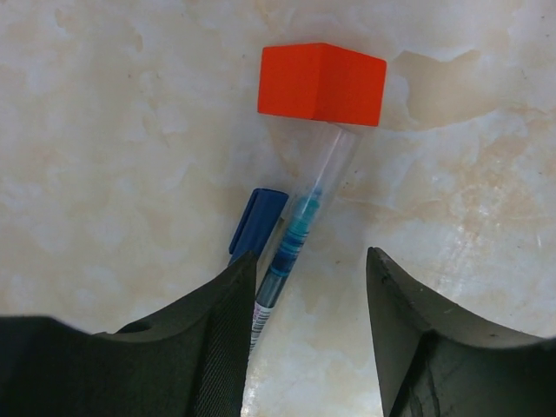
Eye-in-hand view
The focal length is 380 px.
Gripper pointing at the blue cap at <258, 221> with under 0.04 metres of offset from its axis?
Yes

